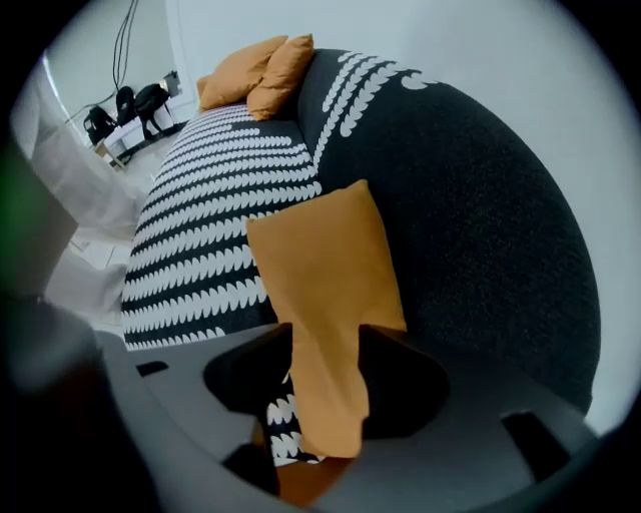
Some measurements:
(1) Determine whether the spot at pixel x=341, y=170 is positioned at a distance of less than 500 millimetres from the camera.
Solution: yes
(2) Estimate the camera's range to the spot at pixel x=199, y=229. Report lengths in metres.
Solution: 0.254 metres
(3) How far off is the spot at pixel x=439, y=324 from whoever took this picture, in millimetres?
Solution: 133 millimetres
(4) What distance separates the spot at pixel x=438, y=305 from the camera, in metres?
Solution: 0.136 metres
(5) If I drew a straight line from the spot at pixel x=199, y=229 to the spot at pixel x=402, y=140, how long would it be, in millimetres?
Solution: 372 millimetres
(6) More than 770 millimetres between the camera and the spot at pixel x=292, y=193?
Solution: no
